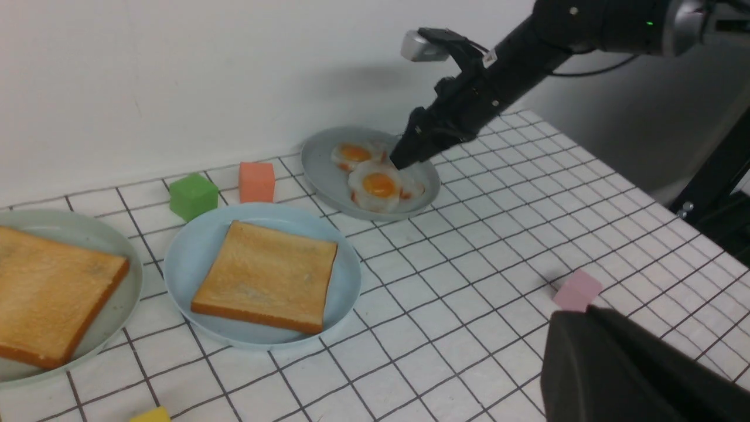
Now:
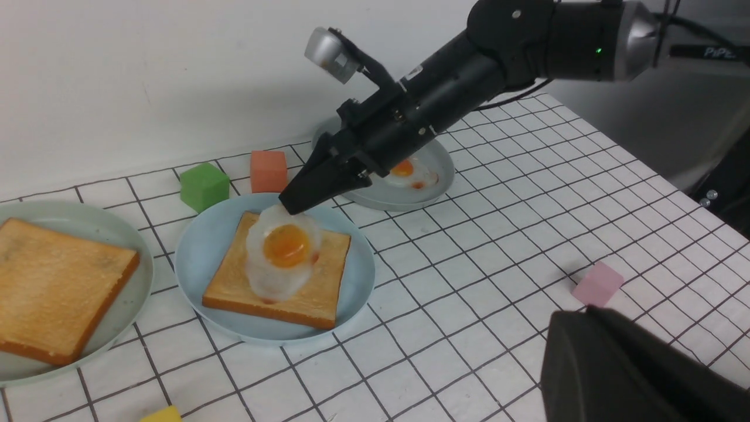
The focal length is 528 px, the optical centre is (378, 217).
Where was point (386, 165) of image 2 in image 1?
moved
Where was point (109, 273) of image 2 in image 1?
[99, 279]
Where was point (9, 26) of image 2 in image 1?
[5, 38]
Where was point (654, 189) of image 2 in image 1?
[632, 201]
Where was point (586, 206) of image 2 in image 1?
[566, 217]
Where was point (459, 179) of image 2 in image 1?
[444, 190]
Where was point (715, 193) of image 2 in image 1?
[691, 205]
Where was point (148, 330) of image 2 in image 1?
[137, 334]
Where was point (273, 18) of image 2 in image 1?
[262, 33]
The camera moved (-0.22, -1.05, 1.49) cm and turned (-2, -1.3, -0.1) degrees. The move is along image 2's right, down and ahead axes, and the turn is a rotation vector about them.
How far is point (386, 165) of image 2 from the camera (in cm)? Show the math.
In image 1: it moved, so can't triangulate
Depth by eye ≈ 43.1 cm
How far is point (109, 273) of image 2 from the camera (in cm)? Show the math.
In image 1: (99, 279)
Lens distortion: small
With the camera's turn undone = (99, 279) rotated by (2, 1.3, 0.1) degrees = (115, 259)
Shift in y = 259 − 273 = -14 px
Pixels from centre = 259 − 217 = 42 px
Depth = (focal length × move down − pixels from centre × move ahead) ÷ shift = (528 × (-1.05) − 42 × 1.49) ÷ (-14) = (-554.4 − 62.58) ÷ (-14) = -616.98 ÷ (-14) = 44.1 cm
